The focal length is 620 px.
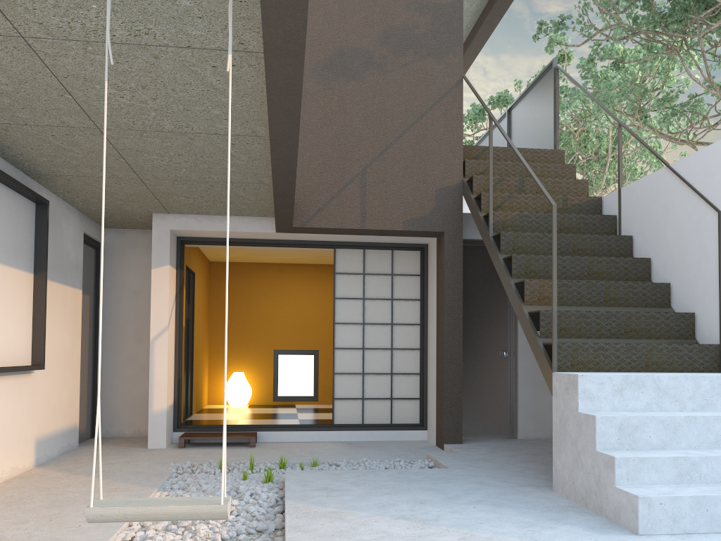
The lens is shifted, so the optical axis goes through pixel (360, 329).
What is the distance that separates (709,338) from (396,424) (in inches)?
126

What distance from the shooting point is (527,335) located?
14.0 ft

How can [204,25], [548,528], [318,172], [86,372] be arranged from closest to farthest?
[204,25] → [548,528] → [318,172] → [86,372]

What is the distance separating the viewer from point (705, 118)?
7.11m

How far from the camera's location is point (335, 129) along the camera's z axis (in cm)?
574

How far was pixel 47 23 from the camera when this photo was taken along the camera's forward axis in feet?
8.01

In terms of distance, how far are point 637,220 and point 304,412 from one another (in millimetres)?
4572

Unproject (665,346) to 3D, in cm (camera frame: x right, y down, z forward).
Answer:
(194, 11, 396)

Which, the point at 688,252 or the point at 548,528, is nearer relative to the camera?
the point at 548,528

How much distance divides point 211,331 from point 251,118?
5.85m

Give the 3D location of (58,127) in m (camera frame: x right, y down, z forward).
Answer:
(-1.74, -1.16, 3.58)

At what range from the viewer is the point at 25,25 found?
96.8 inches

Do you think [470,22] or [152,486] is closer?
[152,486]

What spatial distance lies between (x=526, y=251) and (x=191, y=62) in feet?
9.96

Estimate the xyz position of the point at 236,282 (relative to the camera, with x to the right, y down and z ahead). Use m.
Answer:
(-1.79, -0.68, 9.00)

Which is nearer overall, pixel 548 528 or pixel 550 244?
pixel 548 528

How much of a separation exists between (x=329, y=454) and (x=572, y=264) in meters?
2.60

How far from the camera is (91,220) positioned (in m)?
6.10

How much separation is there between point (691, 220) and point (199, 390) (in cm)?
593

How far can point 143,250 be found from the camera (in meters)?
6.58

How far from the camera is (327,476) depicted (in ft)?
13.8

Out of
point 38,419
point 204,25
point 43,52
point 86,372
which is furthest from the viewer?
point 86,372

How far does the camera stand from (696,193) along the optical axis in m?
4.25
